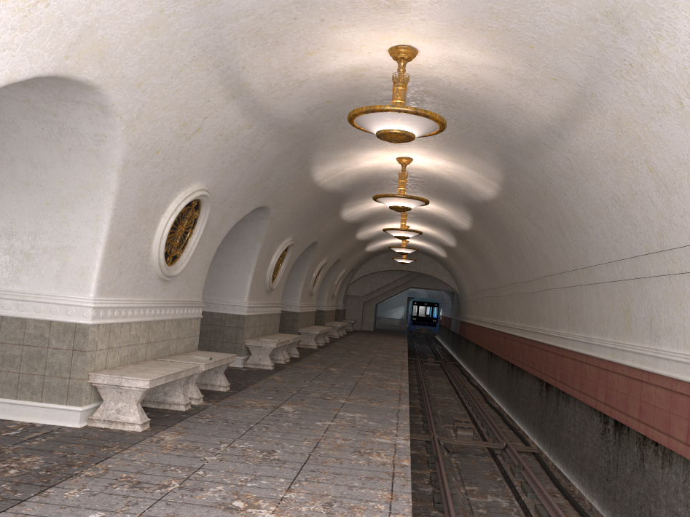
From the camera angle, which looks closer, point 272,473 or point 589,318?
point 272,473

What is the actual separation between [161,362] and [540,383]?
7.84m

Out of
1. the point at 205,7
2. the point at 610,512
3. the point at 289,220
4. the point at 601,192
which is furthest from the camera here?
the point at 289,220

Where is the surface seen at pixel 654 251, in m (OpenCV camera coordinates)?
(3.11, -0.07, 6.43)

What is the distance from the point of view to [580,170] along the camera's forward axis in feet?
24.0

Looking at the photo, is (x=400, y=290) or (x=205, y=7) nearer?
(x=205, y=7)

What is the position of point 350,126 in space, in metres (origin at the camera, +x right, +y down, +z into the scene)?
(0.07, -1.88, 9.18)

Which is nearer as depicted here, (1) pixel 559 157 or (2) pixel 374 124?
(2) pixel 374 124

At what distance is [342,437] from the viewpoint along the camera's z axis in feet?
22.1

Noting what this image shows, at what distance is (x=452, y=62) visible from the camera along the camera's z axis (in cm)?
670

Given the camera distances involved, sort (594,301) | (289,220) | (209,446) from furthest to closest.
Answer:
1. (289,220)
2. (594,301)
3. (209,446)

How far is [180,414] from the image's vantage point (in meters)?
7.15

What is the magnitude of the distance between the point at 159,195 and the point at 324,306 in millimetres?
17354

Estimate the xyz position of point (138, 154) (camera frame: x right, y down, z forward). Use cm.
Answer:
(-192, -97, 606)

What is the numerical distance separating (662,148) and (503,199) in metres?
5.88

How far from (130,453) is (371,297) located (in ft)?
88.4

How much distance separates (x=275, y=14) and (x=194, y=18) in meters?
0.77

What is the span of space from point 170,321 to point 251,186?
7.66 feet

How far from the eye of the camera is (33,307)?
246 inches

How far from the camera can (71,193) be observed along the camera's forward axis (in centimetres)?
611

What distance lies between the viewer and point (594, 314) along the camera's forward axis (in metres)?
8.85

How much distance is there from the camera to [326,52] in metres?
6.50

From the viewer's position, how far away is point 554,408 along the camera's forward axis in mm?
11162
